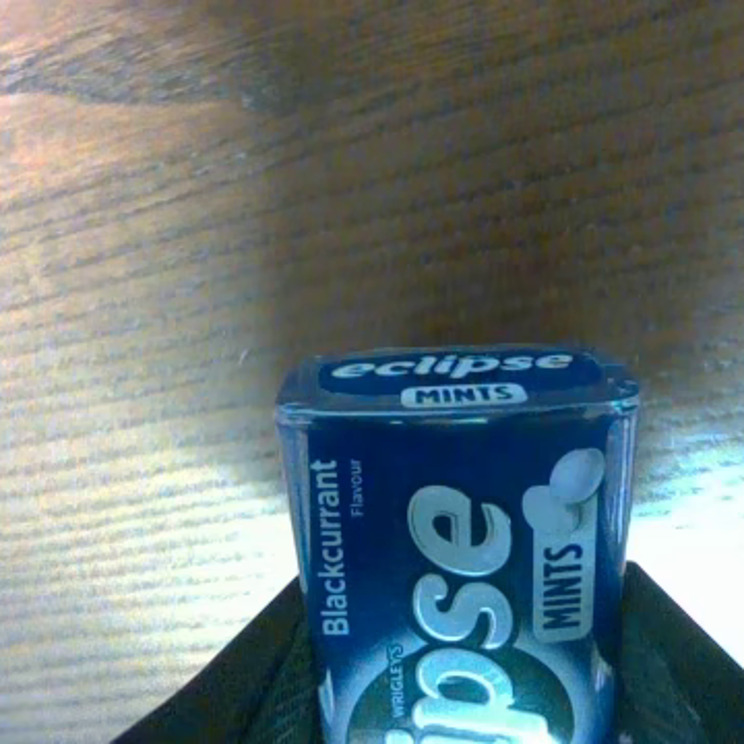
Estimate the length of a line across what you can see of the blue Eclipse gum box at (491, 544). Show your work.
Actual size: about 3.5 cm
Edges: (296, 544), (623, 544)
Size in pixels = 623 - 296 = 327 px
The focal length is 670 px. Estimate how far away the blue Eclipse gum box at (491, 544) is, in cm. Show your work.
Distance = focal length * actual size / size in pixels = 670 * 3.5 / 327 = 7.2 cm
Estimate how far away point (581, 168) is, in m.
0.093
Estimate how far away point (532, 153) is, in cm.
9.4
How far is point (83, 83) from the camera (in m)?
0.097
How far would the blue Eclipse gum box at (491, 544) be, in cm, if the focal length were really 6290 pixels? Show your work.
Distance = focal length * actual size / size in pixels = 6290 * 3.5 / 327 = 67.3 cm
